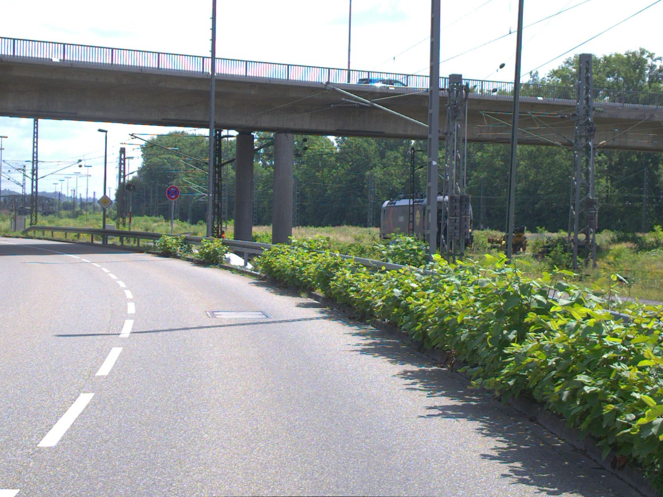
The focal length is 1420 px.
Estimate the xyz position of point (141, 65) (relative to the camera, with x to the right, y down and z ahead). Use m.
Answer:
(-8.76, -8.39, 65.28)

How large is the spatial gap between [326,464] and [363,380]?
15.1 ft

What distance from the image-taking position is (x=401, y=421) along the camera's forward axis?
10771mm

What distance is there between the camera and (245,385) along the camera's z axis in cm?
1297

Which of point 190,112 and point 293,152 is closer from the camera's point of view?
point 190,112

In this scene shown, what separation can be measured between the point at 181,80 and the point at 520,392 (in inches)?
2118

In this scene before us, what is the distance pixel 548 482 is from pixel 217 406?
3.86 m

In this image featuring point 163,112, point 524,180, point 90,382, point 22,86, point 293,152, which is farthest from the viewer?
point 293,152

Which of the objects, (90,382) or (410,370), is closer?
(90,382)

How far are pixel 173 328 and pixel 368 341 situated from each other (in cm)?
315

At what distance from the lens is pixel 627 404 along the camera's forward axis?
318 inches

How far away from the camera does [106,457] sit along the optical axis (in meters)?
9.10

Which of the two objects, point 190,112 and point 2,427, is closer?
point 2,427

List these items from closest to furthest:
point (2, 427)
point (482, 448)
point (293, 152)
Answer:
point (482, 448) < point (2, 427) < point (293, 152)

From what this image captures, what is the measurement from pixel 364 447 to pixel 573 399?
5.22 ft

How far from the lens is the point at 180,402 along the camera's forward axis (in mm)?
11695

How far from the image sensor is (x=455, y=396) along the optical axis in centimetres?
1227

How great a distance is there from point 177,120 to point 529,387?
65192 millimetres

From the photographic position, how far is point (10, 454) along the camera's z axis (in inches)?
363

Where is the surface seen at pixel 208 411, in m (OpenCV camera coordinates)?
(-0.98, 1.29, 11.22)

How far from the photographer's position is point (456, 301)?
44.2 ft

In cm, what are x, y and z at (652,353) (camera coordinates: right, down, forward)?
(192, 63, 855)

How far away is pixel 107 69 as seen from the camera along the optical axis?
60795 mm
